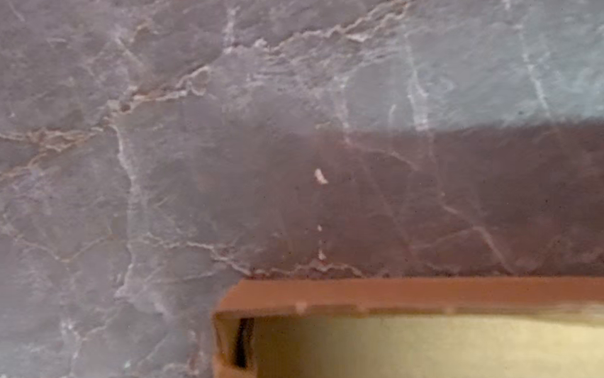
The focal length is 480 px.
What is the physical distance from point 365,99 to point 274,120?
2.1 centimetres

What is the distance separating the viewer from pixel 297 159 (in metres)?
0.11

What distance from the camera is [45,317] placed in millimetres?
117

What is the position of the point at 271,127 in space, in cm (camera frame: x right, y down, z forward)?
(-0.8, -1.4, 11.2)

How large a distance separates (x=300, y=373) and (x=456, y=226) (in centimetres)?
4.6

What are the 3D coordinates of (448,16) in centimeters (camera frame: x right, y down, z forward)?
(3.1, -3.6, 10.9)

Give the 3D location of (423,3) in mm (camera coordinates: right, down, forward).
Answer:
(26, -39, 109)

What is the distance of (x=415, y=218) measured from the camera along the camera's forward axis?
0.366 feet

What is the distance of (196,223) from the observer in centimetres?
11.4

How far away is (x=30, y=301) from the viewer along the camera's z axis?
0.382 feet

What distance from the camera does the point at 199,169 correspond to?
11.3cm

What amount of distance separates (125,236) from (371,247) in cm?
5.9

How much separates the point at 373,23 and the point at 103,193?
0.07 metres

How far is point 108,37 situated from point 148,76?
1.4 centimetres

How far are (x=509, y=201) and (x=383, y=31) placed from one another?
0.144ft

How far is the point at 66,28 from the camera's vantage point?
112 mm

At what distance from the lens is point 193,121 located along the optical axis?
0.11m

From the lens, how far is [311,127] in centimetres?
11.1
